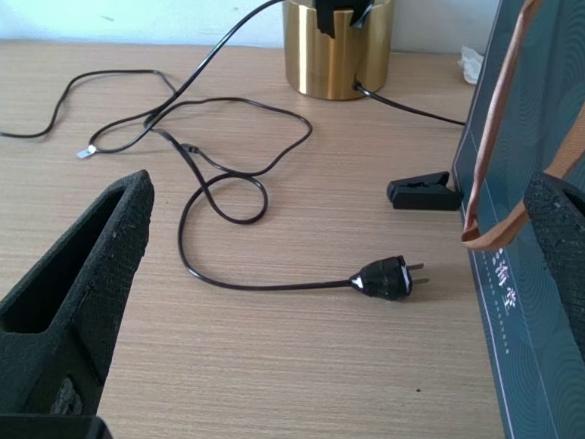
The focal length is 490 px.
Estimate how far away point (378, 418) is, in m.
0.311
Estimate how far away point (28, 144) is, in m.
0.498
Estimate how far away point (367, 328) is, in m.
0.356
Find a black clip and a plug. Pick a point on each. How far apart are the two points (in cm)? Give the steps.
Black clip: at (418, 193), depth: about 42.8 cm
Plug: at (381, 280), depth: about 36.5 cm
Gap across the image: about 7.9 cm
Depth gap = 42.8 - 36.5 = 6.3 cm
Distance = sqrt(gap across the image^2 + depth gap^2) = sqrt(7.9^2 + 6.3^2) = 10.1 cm
